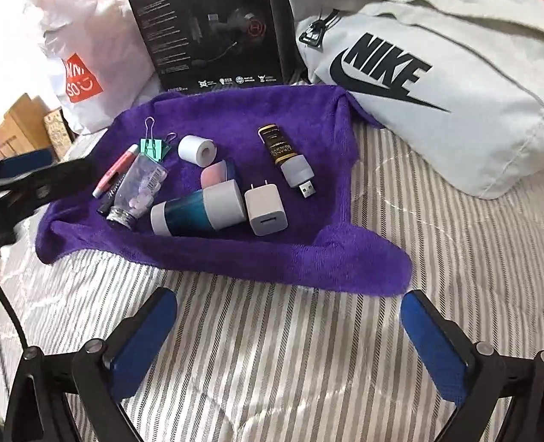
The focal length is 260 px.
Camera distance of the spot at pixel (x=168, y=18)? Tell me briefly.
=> The spot at pixel (x=168, y=18) sits about 26.9 cm away.
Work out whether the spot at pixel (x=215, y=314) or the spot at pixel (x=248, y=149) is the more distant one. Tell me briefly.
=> I think the spot at pixel (x=248, y=149).
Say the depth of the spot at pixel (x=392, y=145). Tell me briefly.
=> The spot at pixel (x=392, y=145) sits about 24.9 cm away.
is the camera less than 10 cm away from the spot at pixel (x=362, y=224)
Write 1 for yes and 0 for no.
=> 0
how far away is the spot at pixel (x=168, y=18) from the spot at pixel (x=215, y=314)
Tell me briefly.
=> Straight line: 38.0 cm.
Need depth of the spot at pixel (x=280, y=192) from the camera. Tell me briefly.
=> I'd say 23.3 cm.
